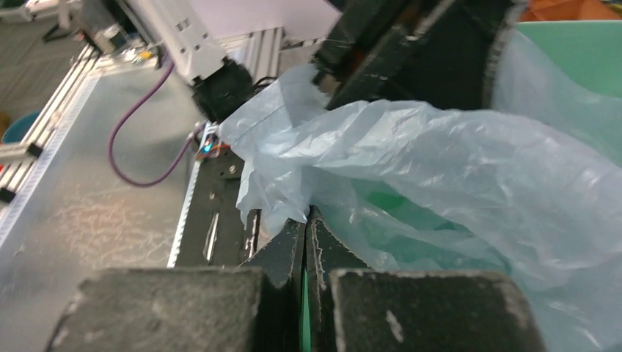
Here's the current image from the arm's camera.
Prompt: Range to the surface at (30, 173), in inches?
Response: 25.0 inches.

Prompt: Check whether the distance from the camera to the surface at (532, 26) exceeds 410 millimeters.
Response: No.

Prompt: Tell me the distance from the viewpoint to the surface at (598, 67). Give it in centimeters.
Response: 18.8 centimeters.

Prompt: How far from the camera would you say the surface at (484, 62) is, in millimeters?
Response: 114 millimeters.

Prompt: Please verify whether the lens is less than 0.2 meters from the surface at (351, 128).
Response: Yes.

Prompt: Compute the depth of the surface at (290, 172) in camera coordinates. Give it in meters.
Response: 0.120 meters.

